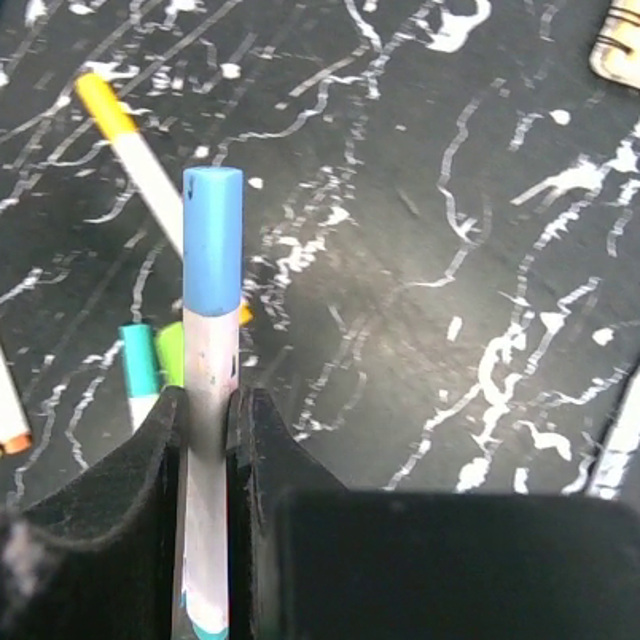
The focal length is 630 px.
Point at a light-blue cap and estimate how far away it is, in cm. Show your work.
Position in the image: (210, 195)
Opposite edges: (213, 167), (213, 316)
Apparent size = 316 - 167 = 149 px
Actual size ~ 3.0 cm
Distance from the camera = focal length * actual size / apparent size = 630 * 3.0 / 149 = 12.7 cm
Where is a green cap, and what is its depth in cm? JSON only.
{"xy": [164, 333], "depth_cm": 26.1}
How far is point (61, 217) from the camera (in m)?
0.273
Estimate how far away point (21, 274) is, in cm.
27.5
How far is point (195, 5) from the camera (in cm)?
26.3
